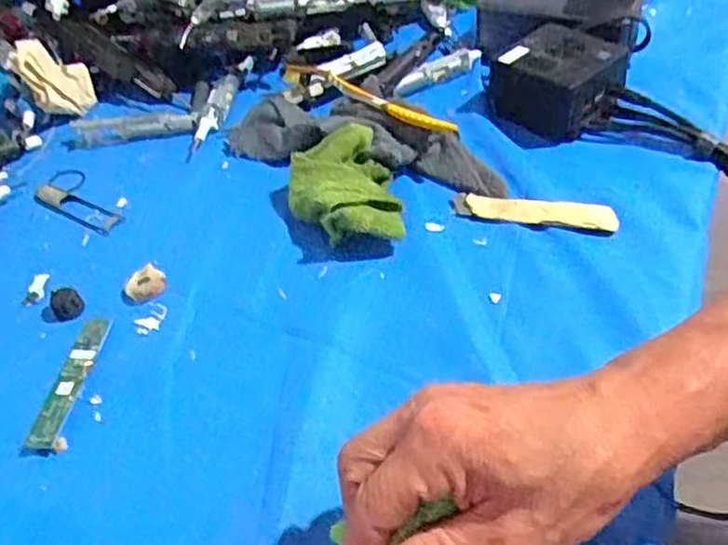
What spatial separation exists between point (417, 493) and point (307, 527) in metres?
0.101

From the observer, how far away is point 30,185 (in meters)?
0.568

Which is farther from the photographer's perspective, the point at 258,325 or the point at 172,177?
the point at 172,177

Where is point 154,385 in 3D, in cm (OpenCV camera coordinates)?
(-12.3, 6.6, 42.3)

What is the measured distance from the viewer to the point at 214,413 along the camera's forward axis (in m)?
0.403

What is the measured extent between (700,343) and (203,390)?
10.40 inches

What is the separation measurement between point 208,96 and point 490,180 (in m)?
0.271

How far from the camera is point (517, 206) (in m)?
0.487

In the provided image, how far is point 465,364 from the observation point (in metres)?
0.412

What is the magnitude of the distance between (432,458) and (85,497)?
208 mm

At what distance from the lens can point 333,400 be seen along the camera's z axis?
1.307 ft

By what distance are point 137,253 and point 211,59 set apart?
9.56 inches

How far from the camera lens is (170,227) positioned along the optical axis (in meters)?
0.525

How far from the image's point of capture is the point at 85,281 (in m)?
0.484

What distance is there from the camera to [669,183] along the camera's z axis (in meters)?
0.498

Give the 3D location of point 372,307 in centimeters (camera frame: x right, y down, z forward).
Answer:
(0.5, 2.2, 44.5)

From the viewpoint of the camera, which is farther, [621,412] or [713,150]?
[713,150]

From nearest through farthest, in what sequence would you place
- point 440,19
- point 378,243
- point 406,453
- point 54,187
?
point 406,453
point 378,243
point 54,187
point 440,19

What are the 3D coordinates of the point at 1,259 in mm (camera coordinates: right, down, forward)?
(-256, -10, 511)

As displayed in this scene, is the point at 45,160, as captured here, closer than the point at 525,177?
No

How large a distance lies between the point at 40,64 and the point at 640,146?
0.494 metres

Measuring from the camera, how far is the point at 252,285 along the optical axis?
1.543 feet

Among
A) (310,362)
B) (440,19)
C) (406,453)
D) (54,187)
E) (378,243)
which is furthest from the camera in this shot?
(440,19)
